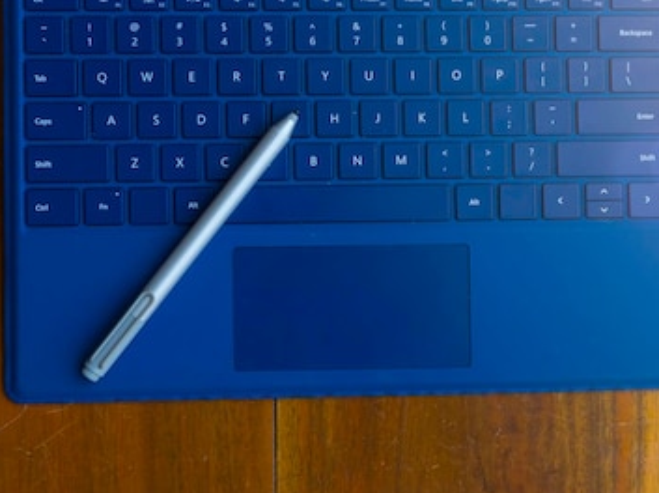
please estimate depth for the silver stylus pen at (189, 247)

66 cm.

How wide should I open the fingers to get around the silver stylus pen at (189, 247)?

1 cm

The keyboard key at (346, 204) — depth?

Roughly 67 cm.

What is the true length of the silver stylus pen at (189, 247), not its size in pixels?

close to 14 cm

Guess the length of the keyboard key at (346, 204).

Roughly 9 cm.

